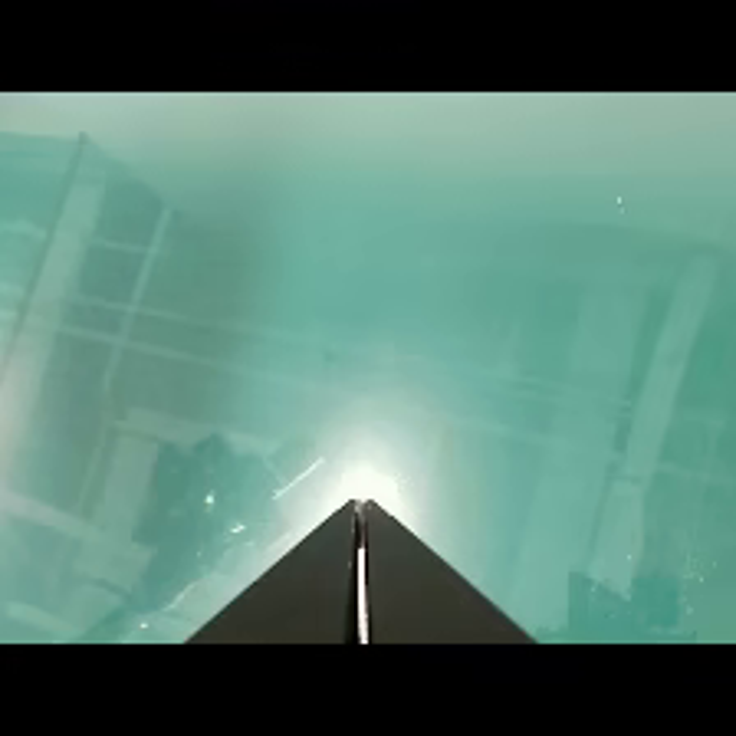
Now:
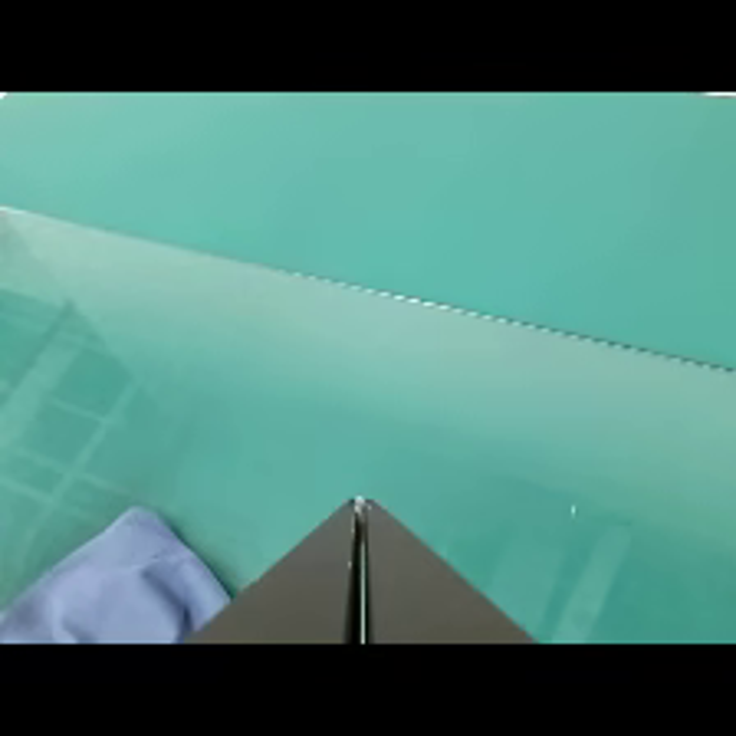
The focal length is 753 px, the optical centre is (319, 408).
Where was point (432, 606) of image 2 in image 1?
on the gripper
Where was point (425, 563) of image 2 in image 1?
on the gripper
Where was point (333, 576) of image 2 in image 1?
on the gripper
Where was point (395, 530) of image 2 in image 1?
on the gripper
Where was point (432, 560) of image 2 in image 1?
on the gripper
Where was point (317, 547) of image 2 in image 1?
on the gripper
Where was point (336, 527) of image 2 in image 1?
on the gripper
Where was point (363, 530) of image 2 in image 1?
on the gripper
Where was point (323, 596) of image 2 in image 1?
on the gripper
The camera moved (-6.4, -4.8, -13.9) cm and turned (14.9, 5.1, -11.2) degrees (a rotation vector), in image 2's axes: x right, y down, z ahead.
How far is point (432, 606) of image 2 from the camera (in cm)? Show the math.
In image 1: it moves with the camera, so can't triangulate
Estimated depth ≈ 11.5 cm
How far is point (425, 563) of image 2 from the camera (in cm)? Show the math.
In image 1: it moves with the camera, so can't triangulate
Estimated depth ≈ 13.2 cm
